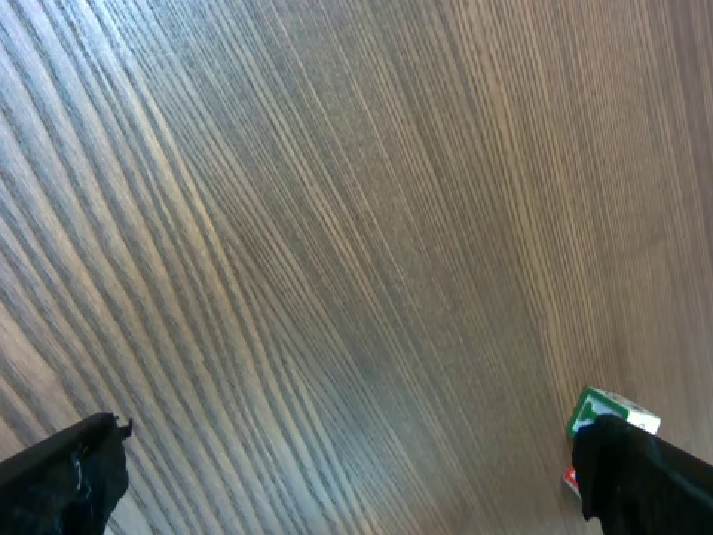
(1) to reach the green-and-white cube located at (599, 401) do the jaws go right?
[A] No
[B] Yes
Solution: B
(2) Looking down the gripper's axis, how far ahead of the tips is the green-and-white cube located at (599, 401)?
[A] 279 mm
[B] 137 mm
Solution: B
